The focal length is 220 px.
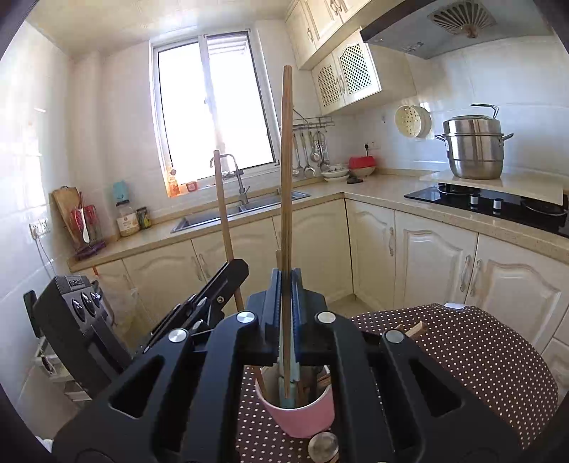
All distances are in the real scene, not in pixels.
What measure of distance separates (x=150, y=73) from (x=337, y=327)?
194.1 cm

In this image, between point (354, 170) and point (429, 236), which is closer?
point (429, 236)

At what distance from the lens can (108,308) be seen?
23.89 inches

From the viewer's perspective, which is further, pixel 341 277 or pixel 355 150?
pixel 355 150

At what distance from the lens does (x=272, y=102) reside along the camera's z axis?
1.531 m

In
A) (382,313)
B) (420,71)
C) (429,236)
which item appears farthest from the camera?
(420,71)

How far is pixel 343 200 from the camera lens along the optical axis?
3.999ft

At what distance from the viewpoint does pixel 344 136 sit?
5.685 ft

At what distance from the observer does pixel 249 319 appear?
0.251ft

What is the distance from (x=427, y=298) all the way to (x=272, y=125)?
1.561 metres

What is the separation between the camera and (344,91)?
1.278m

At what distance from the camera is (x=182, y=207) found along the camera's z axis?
1.471 metres

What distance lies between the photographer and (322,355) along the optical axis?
0.209 ft

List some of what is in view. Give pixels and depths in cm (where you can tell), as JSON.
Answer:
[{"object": "kitchen counter", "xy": [373, 192]}, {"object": "pink cup", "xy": [302, 414]}, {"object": "rack", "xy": [312, 125], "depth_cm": 163.8}, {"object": "steel steamer pot", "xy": [474, 149]}, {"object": "black hob", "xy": [498, 206]}, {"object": "brown polka-dot cloth", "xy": [461, 355]}]

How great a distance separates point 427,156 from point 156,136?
186.3cm

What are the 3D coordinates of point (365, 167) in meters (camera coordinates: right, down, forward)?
(0.620, -0.411, 1.589)

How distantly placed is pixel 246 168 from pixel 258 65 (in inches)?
35.81

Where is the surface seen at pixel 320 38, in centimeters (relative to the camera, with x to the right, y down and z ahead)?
(23.8, -121.8, 108.2)
